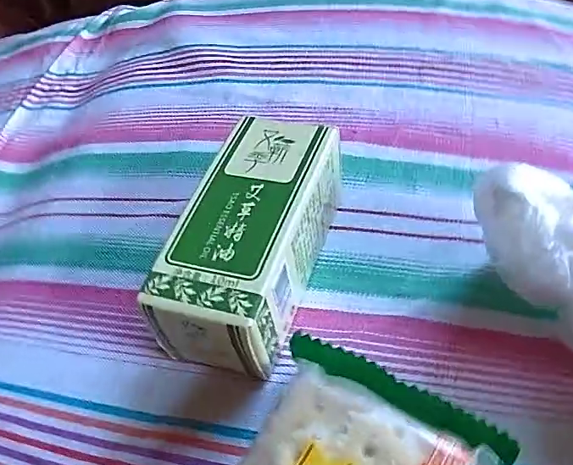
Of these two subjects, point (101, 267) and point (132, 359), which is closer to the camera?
point (132, 359)

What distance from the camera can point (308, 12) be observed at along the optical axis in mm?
265

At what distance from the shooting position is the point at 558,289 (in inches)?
4.41

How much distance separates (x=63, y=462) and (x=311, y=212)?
10.1cm

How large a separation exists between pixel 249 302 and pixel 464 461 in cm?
5.9

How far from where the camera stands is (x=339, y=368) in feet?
0.366

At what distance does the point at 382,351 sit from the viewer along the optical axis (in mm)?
137

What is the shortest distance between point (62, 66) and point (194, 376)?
23.2cm

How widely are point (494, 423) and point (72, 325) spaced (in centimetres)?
13.3

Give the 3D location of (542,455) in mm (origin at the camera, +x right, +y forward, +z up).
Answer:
(66, 112, -53)

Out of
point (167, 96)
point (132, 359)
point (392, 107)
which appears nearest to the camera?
point (132, 359)

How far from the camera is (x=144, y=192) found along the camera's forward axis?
194 mm

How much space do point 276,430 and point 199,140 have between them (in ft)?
0.442

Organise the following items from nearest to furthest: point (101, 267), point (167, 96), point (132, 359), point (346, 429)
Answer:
point (346, 429)
point (132, 359)
point (101, 267)
point (167, 96)

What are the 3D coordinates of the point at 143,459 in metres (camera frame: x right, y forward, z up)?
(-0.040, 0.127, -0.060)

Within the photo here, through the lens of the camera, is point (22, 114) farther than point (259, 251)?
Yes

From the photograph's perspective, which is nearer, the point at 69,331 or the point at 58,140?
the point at 69,331

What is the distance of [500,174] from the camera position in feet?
0.412

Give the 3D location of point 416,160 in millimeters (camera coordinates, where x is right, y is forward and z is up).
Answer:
(45, 181, 27)

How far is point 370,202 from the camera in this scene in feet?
0.564

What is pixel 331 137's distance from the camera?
0.497ft

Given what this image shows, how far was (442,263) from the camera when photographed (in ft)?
0.502

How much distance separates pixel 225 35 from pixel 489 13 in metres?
0.136
